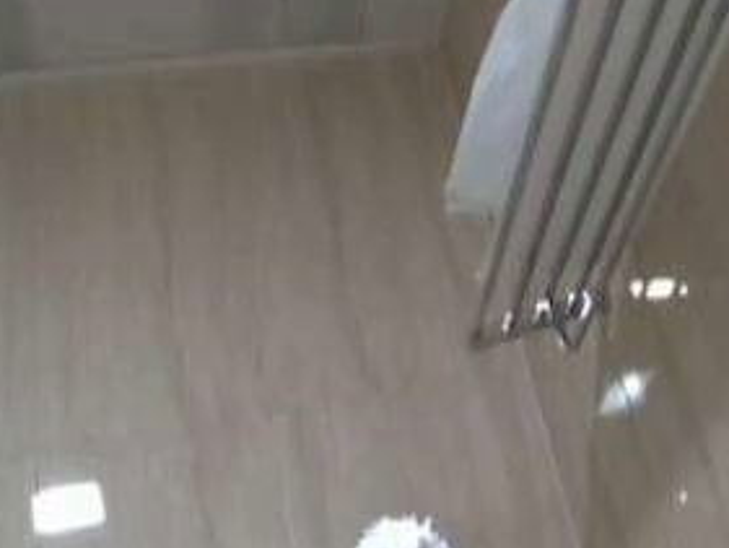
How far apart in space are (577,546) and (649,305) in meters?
0.355

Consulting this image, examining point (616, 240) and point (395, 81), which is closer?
point (616, 240)

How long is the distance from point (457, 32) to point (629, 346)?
2.259ft

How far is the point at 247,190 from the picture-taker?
4.911 feet

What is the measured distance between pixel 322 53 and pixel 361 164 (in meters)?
0.216

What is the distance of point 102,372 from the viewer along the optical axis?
1300 mm

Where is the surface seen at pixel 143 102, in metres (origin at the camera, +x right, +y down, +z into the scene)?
(-0.405, -0.234, 1.555)

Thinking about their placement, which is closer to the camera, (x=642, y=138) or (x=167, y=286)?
(x=642, y=138)

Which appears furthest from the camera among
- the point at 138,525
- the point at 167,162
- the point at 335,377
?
the point at 167,162

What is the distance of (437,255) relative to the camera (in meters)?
1.491

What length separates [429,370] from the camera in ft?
4.534

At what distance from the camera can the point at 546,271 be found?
1.051 m

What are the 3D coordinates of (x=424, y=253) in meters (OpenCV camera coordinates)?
(0.104, -0.027, 1.491)

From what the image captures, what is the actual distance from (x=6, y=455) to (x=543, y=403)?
82.2 cm

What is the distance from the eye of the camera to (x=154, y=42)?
1554mm

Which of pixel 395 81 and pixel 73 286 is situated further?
pixel 395 81

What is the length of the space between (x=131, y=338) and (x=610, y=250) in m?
0.739

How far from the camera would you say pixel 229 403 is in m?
1.304

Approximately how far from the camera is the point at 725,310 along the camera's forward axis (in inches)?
35.48

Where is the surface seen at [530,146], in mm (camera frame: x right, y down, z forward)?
(170, -98, 873)

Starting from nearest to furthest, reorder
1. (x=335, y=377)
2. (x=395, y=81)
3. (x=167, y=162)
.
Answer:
(x=335, y=377) < (x=167, y=162) < (x=395, y=81)

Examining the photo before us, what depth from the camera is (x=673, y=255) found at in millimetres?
992

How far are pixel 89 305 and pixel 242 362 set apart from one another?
0.257 m
